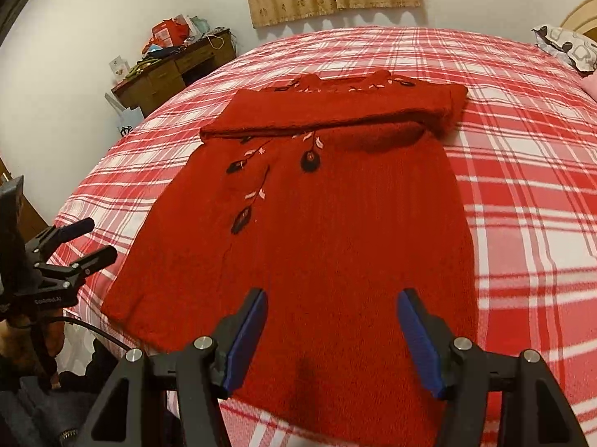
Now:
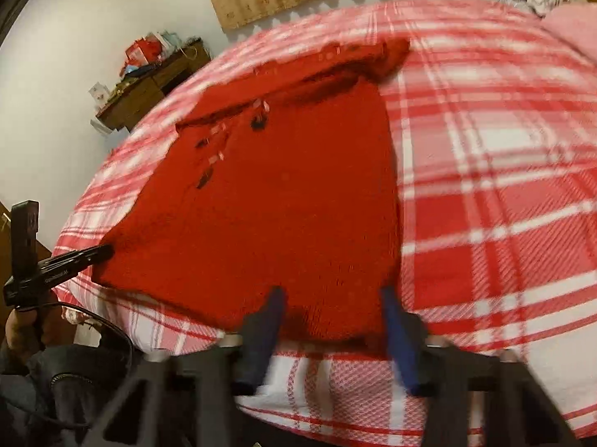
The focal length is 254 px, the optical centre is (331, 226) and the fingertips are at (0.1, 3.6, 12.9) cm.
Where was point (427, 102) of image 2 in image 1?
[494, 176]
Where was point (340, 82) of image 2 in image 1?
[404, 132]
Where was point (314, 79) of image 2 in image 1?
[376, 121]
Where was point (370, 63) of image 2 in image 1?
[440, 118]
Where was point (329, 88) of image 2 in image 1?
[392, 136]
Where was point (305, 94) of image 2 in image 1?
[364, 138]
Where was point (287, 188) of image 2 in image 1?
[342, 257]
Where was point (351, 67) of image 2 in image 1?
[418, 116]
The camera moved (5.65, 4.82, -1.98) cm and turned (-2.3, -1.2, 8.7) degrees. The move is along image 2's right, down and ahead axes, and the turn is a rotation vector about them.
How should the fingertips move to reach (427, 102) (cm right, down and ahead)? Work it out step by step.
Same point in image 1: (494, 176)
Lens distortion: too large to triangulate
Depth by eye ≈ 21.9 cm
Right of the camera ≈ 9.6 cm
Down from the camera ≈ -12.4 cm
From the fingertips = (right, down, depth) - fingertips = (9.6, -12.4, 21.9) - (0.1, 3.6, 12.9) = (9.5, -16.0, 9.0) cm
Between the fingers? no
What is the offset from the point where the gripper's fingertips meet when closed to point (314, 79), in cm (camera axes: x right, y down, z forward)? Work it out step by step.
Same point in image 1: (376, 121)
Lens distortion: too large to triangulate
Depth by eye ≈ 27.9 cm
Right of the camera ≈ -2.2 cm
Down from the camera ≈ -18.5 cm
From the fingertips = (right, down, depth) - fingertips = (-2.2, -18.5, 27.9) - (0.1, 3.6, 12.9) = (-2.3, -22.1, 15.0) cm
Between the fingers? no
